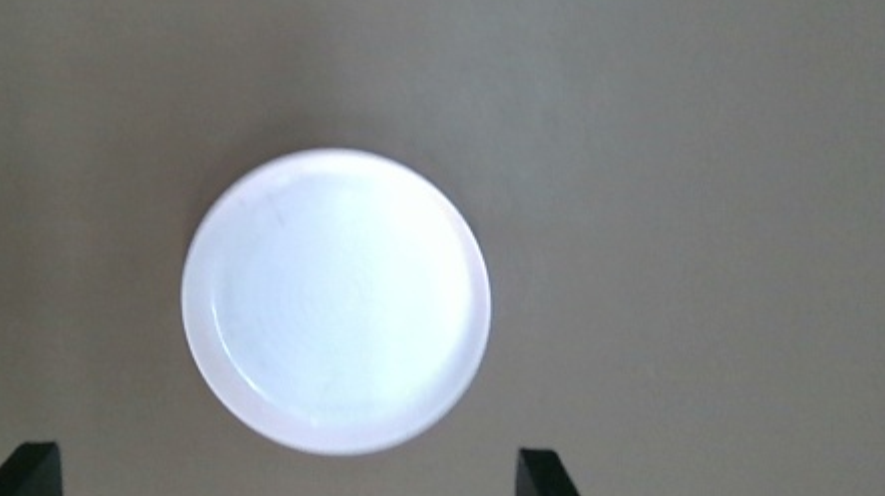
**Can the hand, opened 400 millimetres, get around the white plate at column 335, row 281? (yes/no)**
yes

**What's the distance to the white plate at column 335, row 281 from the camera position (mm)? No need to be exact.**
The estimated depth of the white plate at column 335, row 281 from the camera is 482 millimetres.

